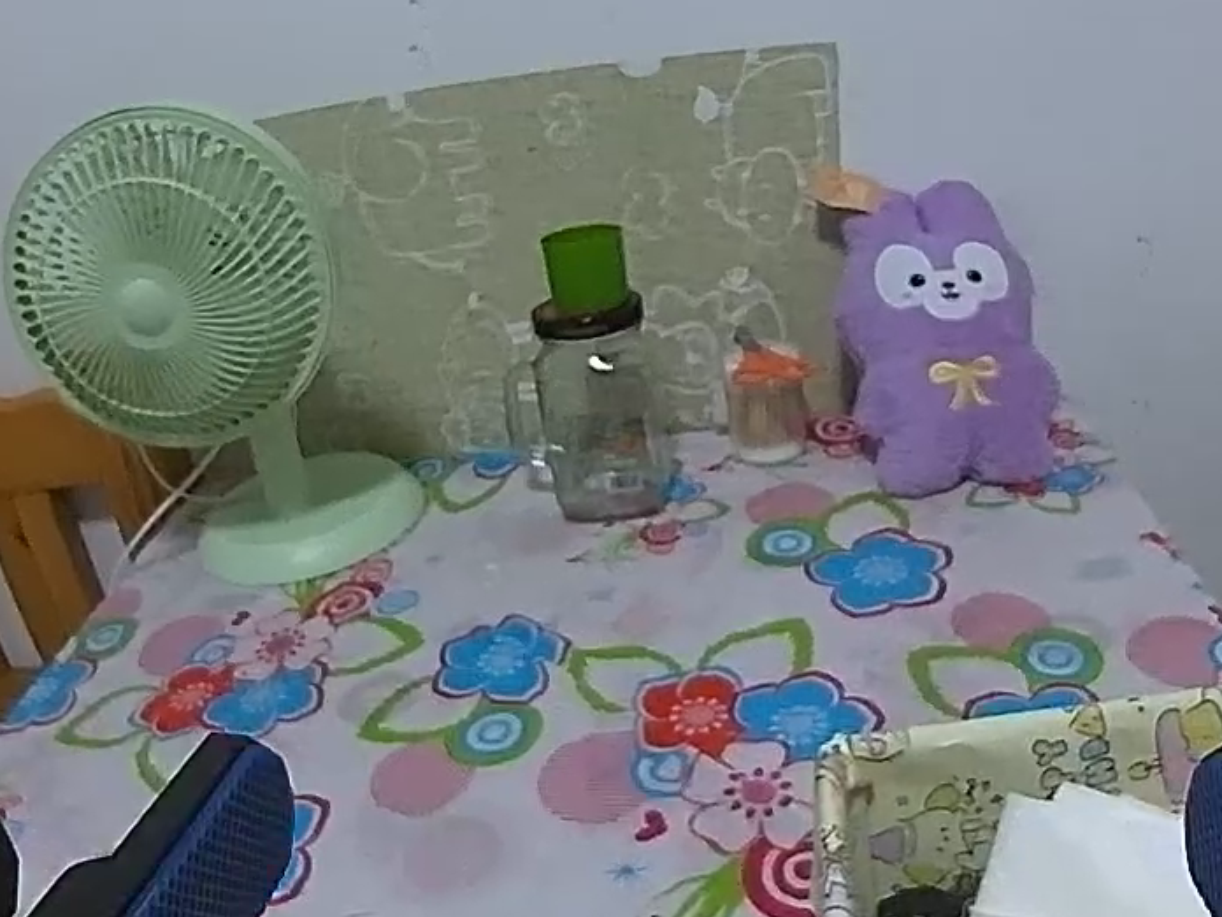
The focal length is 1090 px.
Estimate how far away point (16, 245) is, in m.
0.542
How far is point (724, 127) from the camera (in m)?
0.756
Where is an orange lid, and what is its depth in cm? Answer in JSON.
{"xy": [769, 366], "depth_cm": 72.6}
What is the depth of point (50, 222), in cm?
53.3
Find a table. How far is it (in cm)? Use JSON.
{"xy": [567, 729], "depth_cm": 51.4}
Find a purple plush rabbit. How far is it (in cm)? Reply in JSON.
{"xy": [948, 339], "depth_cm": 69.2}
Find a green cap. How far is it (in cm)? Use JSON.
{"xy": [585, 266], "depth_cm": 65.9}
